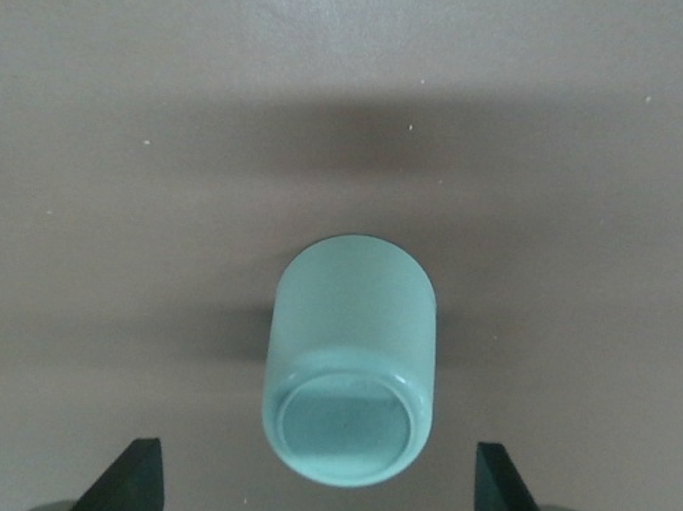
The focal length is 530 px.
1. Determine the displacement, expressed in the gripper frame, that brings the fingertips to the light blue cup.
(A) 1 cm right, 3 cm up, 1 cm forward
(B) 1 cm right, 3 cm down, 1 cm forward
(A)
